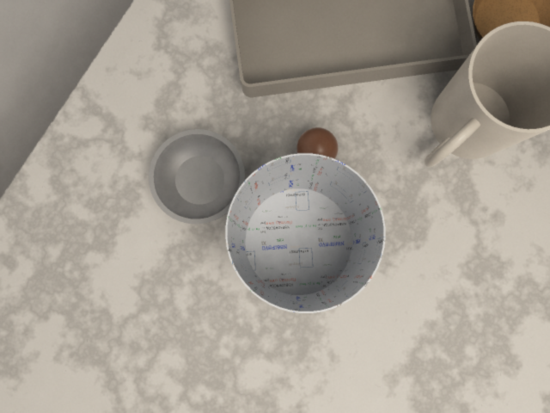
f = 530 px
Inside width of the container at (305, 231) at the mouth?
5 inches
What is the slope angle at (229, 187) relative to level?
40 deg
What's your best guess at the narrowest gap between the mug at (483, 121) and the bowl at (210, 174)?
7 inches
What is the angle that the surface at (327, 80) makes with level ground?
89 deg
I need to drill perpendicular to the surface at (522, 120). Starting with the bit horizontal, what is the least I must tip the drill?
2 deg
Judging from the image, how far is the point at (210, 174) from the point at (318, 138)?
4 inches
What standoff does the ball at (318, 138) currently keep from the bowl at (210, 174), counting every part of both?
2 inches
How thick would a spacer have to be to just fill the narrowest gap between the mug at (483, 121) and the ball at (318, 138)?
3 inches
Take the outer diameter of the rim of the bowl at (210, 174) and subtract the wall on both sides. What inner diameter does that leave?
3 inches
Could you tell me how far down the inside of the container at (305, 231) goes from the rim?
5 inches
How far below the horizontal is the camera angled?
83 deg
